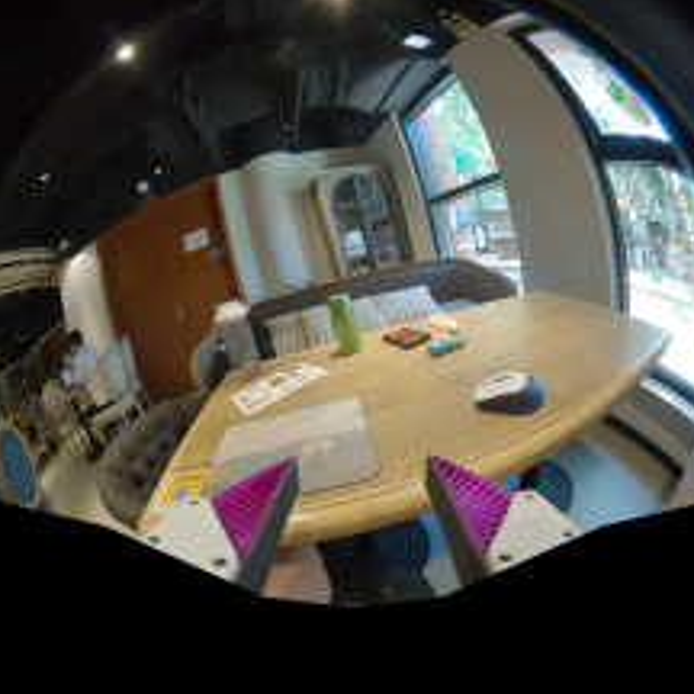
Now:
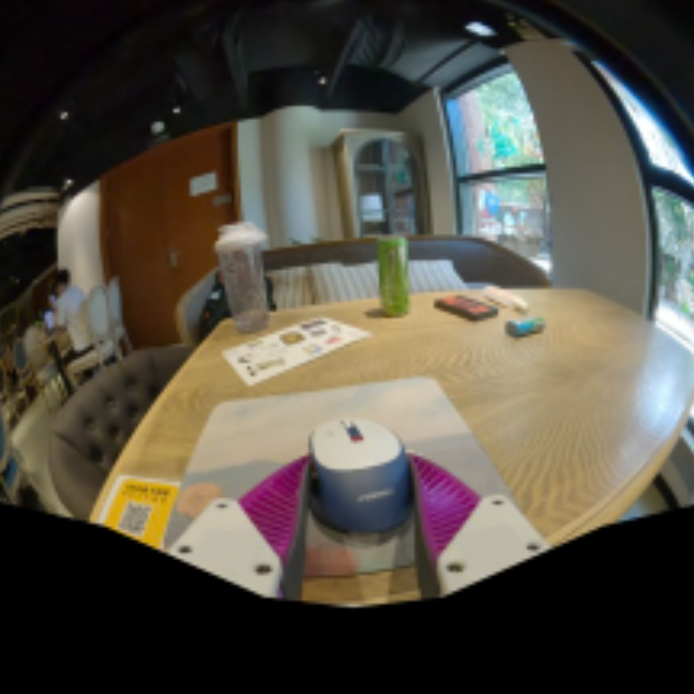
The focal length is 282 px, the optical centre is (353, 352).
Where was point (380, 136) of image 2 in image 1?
[350, 173]
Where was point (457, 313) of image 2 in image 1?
[397, 344]
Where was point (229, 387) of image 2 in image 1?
[235, 417]
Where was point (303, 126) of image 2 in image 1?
[279, 173]
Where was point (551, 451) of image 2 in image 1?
[418, 435]
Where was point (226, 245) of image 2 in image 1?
[222, 319]
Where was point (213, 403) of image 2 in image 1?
[226, 428]
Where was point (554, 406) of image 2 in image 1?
[436, 406]
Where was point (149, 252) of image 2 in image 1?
[154, 309]
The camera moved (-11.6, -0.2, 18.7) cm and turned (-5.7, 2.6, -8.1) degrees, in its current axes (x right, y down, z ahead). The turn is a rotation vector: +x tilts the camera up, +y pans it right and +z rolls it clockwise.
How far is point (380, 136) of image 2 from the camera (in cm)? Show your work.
In image 1: (350, 173)
Lens distortion: too large to triangulate
Depth by eye ≈ 211.8 cm
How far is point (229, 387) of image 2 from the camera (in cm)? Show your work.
In image 1: (235, 417)
Lens distortion: too large to triangulate
Depth by eye ≈ 34.8 cm
